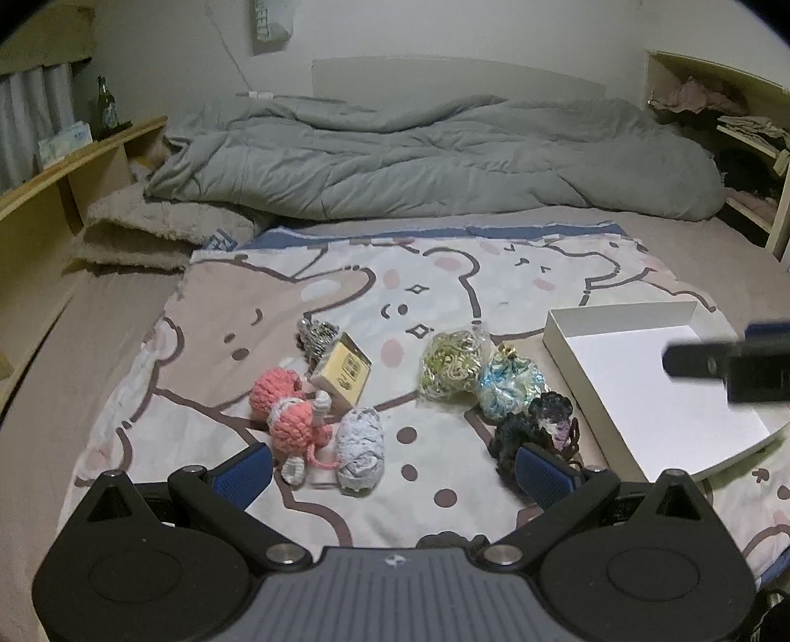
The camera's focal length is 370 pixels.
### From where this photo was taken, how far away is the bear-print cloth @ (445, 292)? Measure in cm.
Approx. 55.7 cm

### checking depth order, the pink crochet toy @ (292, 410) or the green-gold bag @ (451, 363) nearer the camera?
The pink crochet toy

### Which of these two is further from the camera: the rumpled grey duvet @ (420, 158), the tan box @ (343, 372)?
The rumpled grey duvet

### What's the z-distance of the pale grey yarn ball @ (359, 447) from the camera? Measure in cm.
Approx. 32.5 cm

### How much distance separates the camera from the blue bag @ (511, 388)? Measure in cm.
Approx. 38.4 cm

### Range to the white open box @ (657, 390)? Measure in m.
Approx. 0.390 m

